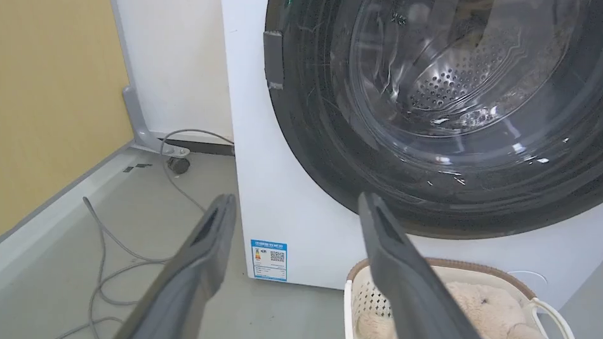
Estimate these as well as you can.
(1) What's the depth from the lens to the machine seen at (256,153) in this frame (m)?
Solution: About 0.470 m
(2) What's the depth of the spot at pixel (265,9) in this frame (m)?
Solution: About 0.362 m
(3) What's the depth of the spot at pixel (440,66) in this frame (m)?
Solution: About 0.432 m
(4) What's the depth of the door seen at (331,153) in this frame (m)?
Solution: About 0.419 m
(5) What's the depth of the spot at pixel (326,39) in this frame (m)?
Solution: About 0.367 m
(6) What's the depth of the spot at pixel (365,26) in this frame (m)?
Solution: About 0.384 m
